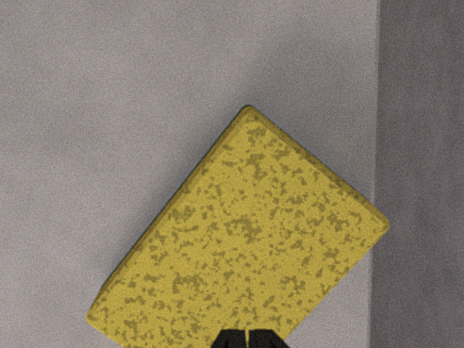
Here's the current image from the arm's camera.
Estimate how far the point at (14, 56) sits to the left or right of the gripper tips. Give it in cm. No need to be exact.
left: 9
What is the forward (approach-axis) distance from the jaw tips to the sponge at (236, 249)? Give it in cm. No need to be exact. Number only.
8
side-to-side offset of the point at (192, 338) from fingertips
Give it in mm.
left: 16
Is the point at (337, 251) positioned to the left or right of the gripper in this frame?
right
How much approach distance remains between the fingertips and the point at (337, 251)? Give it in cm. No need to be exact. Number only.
7
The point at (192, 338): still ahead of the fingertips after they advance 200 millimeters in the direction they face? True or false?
False.
